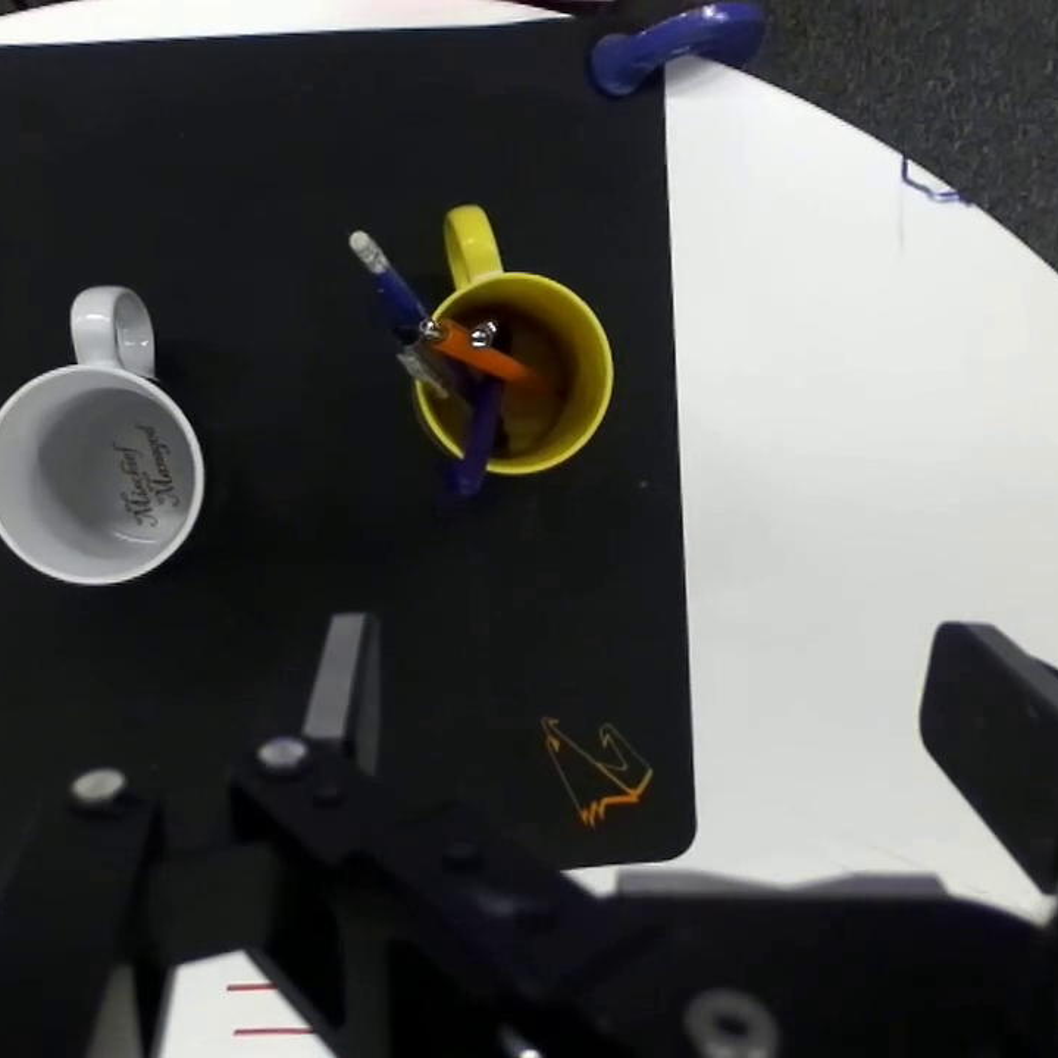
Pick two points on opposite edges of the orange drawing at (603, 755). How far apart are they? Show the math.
Real span ≈ 4.0 cm
Edge pixels: (560, 777), (628, 743)
Apparent span = sqrt((628 - 560)^2 + (777 - 743)^2) = 76 px
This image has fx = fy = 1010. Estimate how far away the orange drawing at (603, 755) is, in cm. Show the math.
Distance = focal length * real span / apparent span = 1010 * 4.0 / 76 = 53.2 cm
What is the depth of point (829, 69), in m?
1.24
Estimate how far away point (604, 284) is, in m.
0.51
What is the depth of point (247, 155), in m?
0.49
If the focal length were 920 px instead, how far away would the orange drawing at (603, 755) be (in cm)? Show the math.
Distance = focal length * real span / apparent span = 920 * 4.0 / 76 = 48.4 cm
